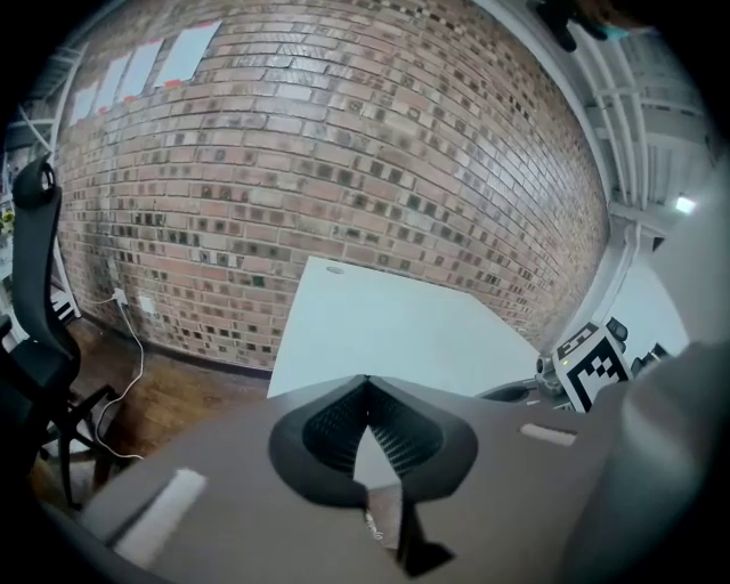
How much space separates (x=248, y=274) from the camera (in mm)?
577

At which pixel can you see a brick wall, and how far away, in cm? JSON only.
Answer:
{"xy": [343, 172], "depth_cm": 48.9}

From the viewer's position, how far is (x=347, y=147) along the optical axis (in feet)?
1.481

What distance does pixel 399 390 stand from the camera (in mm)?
87

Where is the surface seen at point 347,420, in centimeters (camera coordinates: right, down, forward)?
(-0.9, 7.2, 8.2)

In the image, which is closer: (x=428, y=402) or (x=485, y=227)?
(x=428, y=402)

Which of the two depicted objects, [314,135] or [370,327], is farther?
[314,135]

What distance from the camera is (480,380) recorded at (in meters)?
0.267

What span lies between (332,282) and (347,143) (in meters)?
0.447

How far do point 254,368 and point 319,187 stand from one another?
3.046 feet

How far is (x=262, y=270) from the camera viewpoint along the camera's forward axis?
0.585m

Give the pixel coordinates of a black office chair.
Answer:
(34, 332)

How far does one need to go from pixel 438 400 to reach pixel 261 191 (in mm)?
655

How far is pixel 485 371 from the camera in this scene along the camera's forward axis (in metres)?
0.294

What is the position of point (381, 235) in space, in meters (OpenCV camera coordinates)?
(0.066, -0.204, 0.612)

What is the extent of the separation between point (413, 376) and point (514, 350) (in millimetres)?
420

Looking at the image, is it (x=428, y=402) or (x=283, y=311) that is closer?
(x=428, y=402)

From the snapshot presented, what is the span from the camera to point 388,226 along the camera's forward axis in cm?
60.0

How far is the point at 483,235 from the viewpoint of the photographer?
2.250ft
